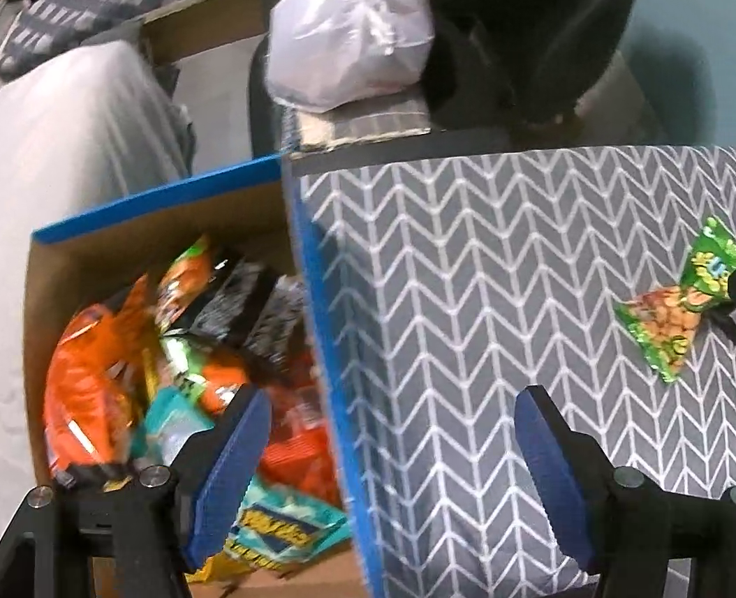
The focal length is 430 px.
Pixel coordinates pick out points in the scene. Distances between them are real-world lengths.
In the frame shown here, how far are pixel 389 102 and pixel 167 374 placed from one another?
19.51 inches

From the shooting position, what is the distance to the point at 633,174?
34.8cm

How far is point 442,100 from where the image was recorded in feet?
2.073

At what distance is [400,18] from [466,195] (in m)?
0.362

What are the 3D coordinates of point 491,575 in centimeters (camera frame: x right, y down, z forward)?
(9.3, 22.0, 27.8)

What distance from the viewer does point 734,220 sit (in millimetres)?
327

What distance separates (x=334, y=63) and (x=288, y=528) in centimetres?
54.1

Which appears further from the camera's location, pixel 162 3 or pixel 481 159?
pixel 162 3

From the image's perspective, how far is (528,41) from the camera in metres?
0.451

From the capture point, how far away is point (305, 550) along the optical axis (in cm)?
26.0

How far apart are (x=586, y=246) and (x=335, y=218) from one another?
0.220 meters

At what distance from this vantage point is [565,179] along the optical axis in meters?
0.352

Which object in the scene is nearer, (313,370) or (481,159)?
(313,370)

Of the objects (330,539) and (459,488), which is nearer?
(330,539)

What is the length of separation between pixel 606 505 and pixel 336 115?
0.613m

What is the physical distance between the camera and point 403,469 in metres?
0.306

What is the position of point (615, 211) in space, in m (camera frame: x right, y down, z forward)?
(0.227, -0.078, 0.341)

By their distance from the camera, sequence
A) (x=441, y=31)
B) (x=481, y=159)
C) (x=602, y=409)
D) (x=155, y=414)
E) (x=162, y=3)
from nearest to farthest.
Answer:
1. (x=155, y=414)
2. (x=602, y=409)
3. (x=481, y=159)
4. (x=441, y=31)
5. (x=162, y=3)

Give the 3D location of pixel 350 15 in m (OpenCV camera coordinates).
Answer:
(-0.029, -0.392, 0.500)

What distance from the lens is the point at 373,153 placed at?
0.438 metres

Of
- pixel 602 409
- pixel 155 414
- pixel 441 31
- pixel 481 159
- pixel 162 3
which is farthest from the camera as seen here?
pixel 162 3

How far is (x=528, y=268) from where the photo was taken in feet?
1.102

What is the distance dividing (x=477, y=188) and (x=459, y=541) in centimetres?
29.4
